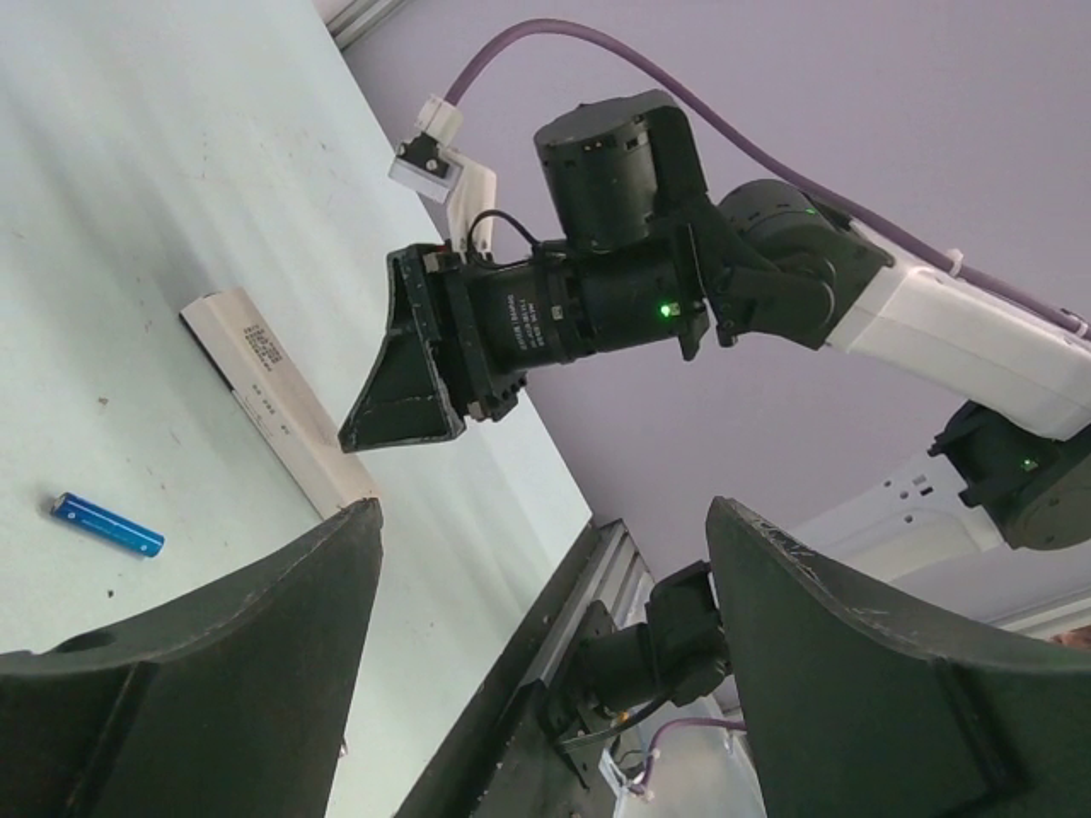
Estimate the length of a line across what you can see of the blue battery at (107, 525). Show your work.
True span: about 4.4 cm
Edge pixels: (56, 502), (159, 549)
Span in pixels = sqrt((159 - 56)^2 + (549 - 502)^2) = 113 px
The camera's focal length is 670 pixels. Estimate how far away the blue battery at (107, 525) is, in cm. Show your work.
Distance = focal length * true span / span in pixels = 670 * 4.4 / 113 = 26.1 cm
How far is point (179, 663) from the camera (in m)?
0.07
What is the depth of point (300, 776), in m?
0.10
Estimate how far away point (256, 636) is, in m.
0.09
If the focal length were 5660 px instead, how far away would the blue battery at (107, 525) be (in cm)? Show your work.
Distance = focal length * true span / span in pixels = 5660 * 4.4 / 113 = 220.4 cm
